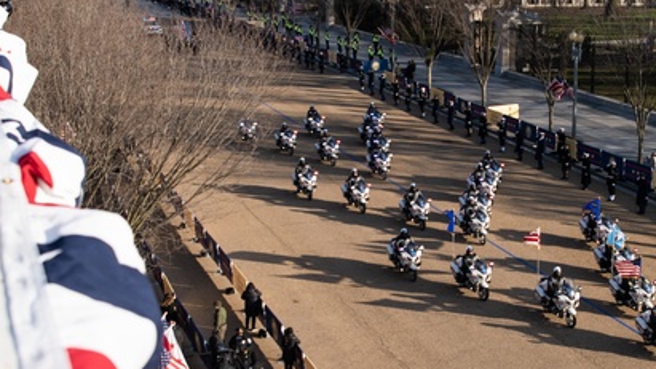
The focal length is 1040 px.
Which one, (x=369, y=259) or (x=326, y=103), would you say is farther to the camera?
(x=326, y=103)

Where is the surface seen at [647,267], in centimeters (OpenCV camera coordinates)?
(691, 180, 2187)

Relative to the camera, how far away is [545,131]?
105 ft

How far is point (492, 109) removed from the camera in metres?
35.3

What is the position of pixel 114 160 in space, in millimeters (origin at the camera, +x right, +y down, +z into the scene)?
(-3545, -407, 17832)

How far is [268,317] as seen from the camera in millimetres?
18920

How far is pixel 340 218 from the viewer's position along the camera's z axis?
26.4 metres

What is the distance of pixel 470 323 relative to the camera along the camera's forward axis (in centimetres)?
1918

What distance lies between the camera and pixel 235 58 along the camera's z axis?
2687cm

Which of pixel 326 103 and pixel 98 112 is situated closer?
pixel 98 112

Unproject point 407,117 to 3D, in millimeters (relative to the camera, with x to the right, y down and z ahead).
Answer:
(3086, -2578, 39667)

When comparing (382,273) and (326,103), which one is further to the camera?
(326,103)

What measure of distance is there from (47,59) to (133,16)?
679 centimetres

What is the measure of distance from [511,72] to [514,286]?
29794 mm

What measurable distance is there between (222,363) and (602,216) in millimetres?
11193

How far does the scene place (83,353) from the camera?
6.58ft

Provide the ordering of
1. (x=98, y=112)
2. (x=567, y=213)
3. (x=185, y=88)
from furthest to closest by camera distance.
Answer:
(x=567, y=213) > (x=185, y=88) > (x=98, y=112)

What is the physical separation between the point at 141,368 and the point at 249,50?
90.4 ft

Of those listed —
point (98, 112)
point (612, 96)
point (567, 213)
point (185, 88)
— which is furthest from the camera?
point (612, 96)

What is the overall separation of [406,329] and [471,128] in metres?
17.6

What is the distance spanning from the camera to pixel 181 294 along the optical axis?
2132cm

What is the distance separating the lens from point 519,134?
1257 inches

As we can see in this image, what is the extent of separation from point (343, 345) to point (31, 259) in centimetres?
1654
